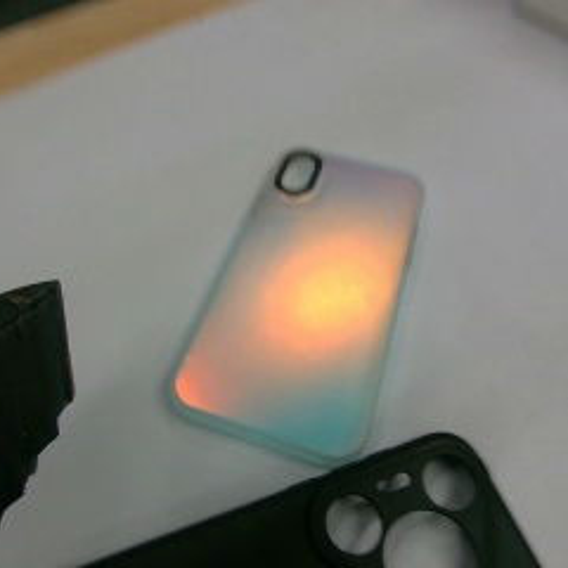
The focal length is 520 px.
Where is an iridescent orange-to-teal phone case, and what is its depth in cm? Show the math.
Location: (306, 308)
Edge pixels: (219, 280), (391, 326)
Span in the image = √((391 - 219)² + (326 - 280)²) = 178 px
Real span ≈ 7.5 cm
Depth = focal length · real span / span in the image = 520 · 7.5 / 178 = 21.9 cm
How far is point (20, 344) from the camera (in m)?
0.073
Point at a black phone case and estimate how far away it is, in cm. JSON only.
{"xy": [365, 521], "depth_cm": 16.5}
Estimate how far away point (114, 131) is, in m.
0.276
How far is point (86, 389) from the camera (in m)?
0.195
